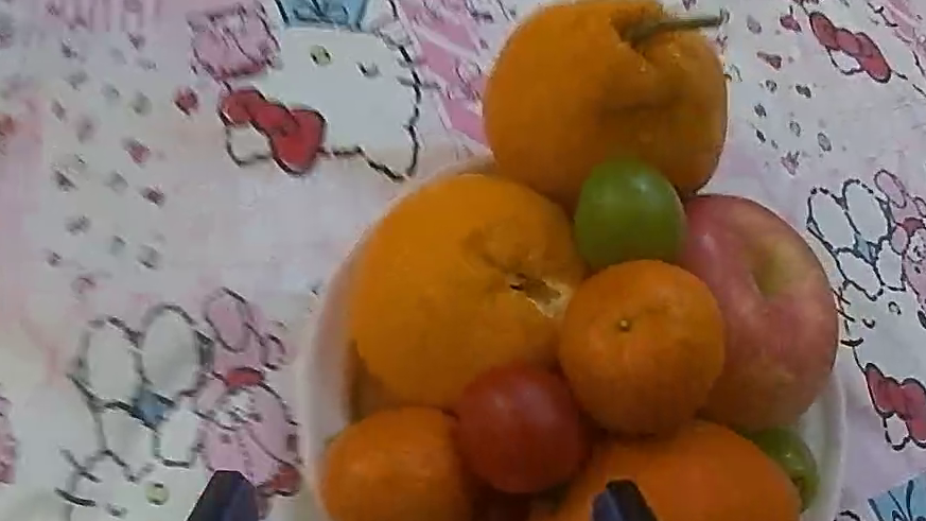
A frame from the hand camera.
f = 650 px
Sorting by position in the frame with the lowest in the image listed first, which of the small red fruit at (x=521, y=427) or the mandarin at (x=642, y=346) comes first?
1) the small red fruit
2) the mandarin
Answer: 1) the small red fruit
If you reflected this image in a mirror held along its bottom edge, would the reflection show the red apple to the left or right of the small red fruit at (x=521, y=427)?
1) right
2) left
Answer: 1) right
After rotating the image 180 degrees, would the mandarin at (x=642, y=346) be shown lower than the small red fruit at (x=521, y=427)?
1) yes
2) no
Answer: 1) yes
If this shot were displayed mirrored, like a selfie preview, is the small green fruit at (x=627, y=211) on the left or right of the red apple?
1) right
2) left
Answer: 1) right
